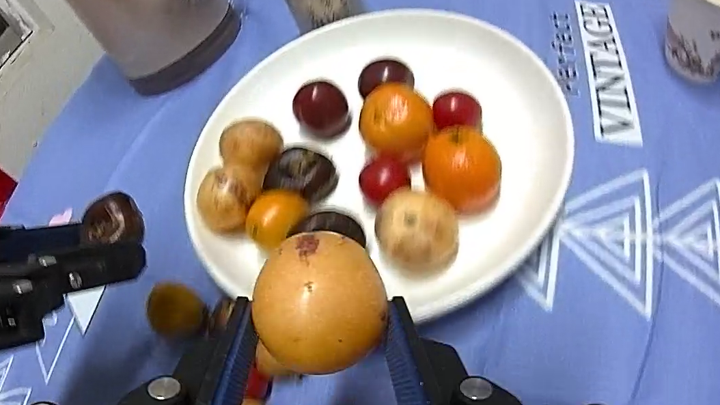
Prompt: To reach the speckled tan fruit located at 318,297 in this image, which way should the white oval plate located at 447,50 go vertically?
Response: down

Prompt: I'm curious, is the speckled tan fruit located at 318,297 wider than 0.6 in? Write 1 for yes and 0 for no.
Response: 1

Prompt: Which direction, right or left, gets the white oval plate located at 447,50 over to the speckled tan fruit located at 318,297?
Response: left

